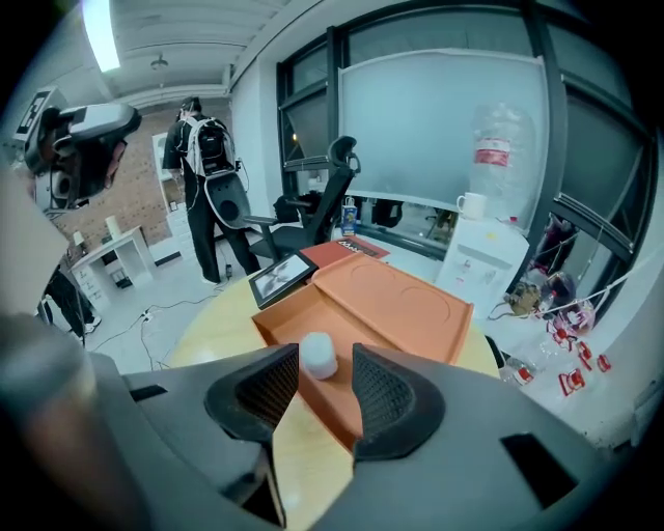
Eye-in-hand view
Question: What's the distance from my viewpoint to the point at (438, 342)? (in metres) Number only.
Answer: 0.163

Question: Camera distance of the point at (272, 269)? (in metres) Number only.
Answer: 0.394

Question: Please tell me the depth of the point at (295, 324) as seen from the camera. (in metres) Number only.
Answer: 0.274

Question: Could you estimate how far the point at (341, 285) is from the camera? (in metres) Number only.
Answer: 0.268

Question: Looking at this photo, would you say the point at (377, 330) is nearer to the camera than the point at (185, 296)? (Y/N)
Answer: Y

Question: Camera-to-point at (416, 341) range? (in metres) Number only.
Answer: 0.170

